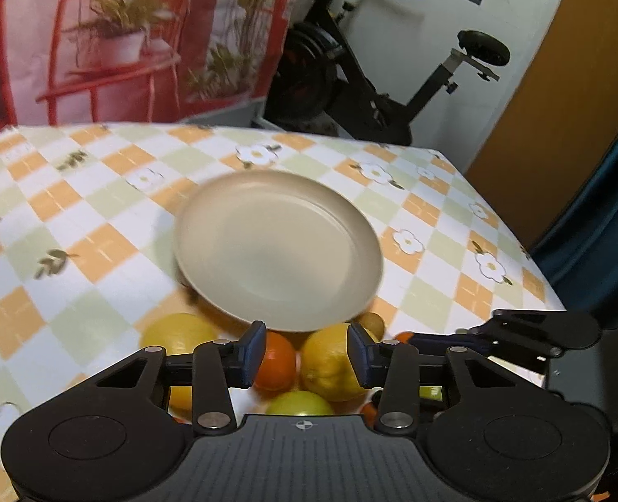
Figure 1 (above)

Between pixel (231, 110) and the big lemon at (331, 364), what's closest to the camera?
big lemon at (331, 364)
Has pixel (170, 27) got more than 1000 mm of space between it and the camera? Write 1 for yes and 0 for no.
0
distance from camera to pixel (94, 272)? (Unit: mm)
225
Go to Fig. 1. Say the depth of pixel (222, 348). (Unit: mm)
103
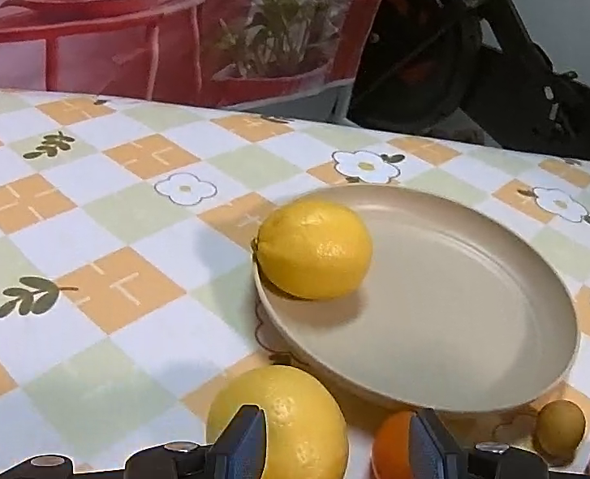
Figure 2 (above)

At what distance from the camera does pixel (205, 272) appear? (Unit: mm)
359
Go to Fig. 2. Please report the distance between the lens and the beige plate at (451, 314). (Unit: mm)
355
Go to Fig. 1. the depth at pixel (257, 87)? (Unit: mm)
1165
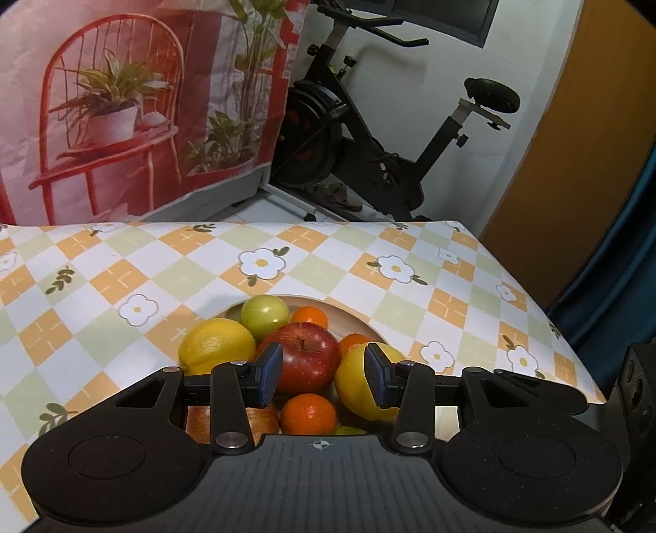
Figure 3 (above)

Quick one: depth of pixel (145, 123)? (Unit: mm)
641
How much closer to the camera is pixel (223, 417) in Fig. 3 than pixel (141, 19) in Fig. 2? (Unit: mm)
865
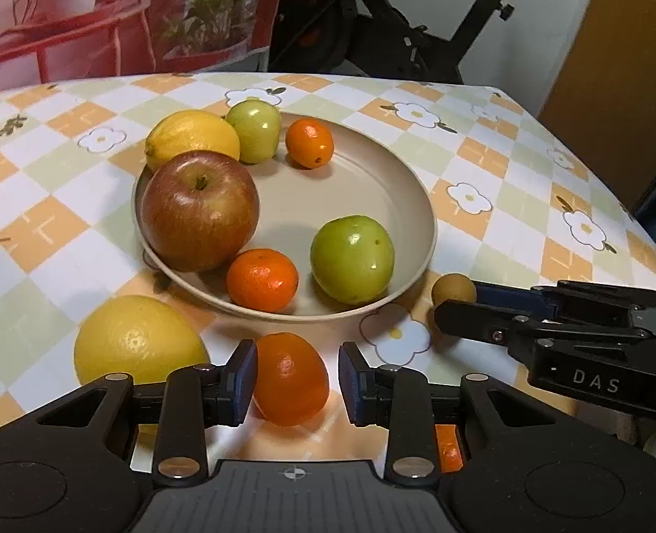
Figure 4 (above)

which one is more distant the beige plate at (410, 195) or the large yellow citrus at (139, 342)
beige plate
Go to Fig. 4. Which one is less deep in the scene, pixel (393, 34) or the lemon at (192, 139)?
lemon at (192, 139)
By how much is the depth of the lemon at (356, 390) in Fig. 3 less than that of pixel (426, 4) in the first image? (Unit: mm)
789
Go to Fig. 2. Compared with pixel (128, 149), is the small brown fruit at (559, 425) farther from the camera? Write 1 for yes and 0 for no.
0
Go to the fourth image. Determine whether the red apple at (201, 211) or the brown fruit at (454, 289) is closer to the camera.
red apple
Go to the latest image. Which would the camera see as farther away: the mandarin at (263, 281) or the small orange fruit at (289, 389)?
mandarin
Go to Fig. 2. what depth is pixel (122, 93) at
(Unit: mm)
986
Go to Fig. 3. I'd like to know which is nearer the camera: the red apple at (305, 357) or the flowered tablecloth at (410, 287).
red apple
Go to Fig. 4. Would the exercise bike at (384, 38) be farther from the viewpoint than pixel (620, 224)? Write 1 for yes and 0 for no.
1
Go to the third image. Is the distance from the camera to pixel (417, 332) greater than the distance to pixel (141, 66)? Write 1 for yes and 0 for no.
0
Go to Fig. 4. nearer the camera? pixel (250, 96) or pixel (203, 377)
pixel (203, 377)
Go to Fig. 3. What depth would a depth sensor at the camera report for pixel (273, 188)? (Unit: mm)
1336
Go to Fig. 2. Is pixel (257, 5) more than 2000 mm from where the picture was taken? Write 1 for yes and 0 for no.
0
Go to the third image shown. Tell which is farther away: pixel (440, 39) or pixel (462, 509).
pixel (440, 39)
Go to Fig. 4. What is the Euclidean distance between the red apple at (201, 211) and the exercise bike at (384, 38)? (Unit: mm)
1186
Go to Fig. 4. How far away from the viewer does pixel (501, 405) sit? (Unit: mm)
88
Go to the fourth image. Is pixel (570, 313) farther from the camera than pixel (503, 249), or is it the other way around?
pixel (503, 249)
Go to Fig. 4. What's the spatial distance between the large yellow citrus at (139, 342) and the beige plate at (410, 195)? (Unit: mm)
212
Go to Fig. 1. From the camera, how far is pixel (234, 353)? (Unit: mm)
106
